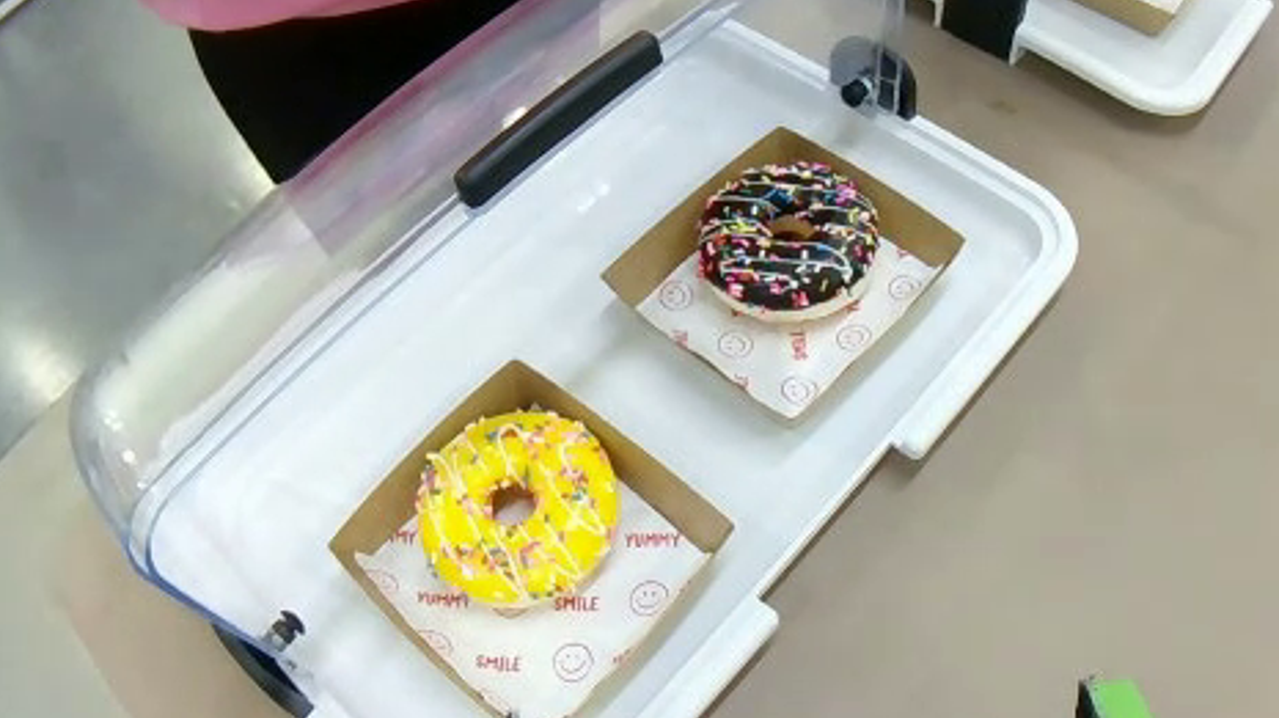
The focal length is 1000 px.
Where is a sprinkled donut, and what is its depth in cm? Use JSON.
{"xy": [790, 232], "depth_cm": 49.6}
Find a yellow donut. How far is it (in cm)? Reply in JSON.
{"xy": [540, 458], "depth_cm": 44.3}
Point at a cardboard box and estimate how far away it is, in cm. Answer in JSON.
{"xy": [1145, 4], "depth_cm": 60.4}
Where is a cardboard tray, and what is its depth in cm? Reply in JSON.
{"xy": [515, 389], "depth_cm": 47.1}
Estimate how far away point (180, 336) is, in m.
0.312
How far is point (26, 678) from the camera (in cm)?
121.4
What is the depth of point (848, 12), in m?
0.513
